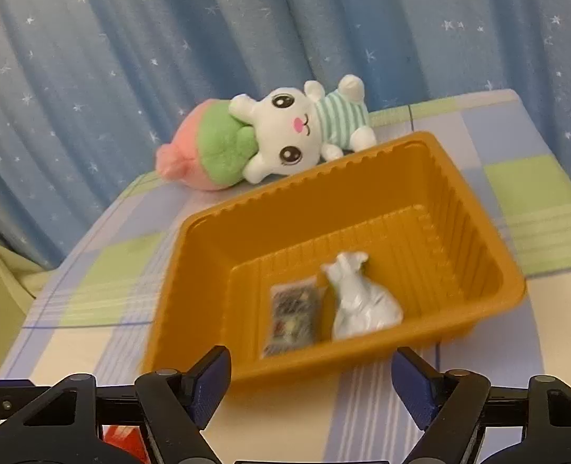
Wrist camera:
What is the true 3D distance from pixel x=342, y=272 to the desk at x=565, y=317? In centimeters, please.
The distance separating pixel x=342, y=272 and the desk at x=565, y=317 is roughly 18.3 cm.

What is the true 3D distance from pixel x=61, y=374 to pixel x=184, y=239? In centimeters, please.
The distance separating pixel x=61, y=374 and pixel x=184, y=239 is roughly 25.1 cm.

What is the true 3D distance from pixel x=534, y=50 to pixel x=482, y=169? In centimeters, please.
The distance separating pixel x=534, y=50 and pixel x=482, y=169 is roughly 40.5 cm.

